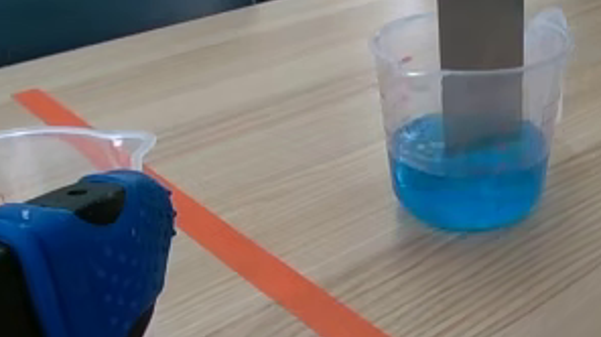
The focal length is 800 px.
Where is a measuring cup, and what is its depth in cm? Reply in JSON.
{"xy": [470, 135], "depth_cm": 35.2}
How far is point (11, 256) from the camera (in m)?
0.083
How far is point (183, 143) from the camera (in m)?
0.482
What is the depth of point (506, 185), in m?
0.371
